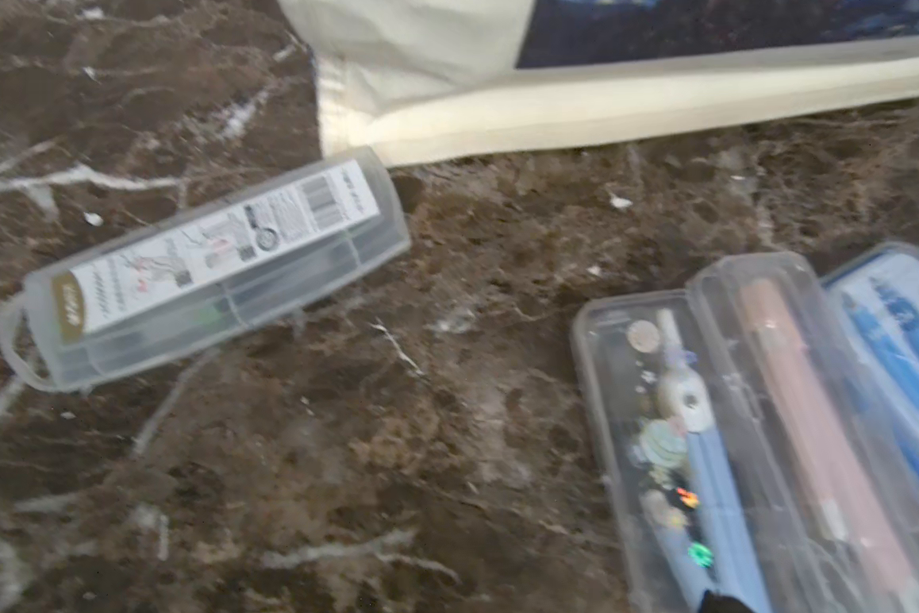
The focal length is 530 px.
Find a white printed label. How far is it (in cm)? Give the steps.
Position in the image: (215, 246)
Edge pixels: (56, 311), (367, 182)
Size in the image = √((367 - 56)² + (311 - 182)²) = 337 px
True size ≈ 11.0 cm
Depth = focal length · true size / size in the image = 530 · 11.0 / 337 = 17.3 cm
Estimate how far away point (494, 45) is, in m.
0.150
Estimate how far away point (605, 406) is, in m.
0.166
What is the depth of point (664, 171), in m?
0.216
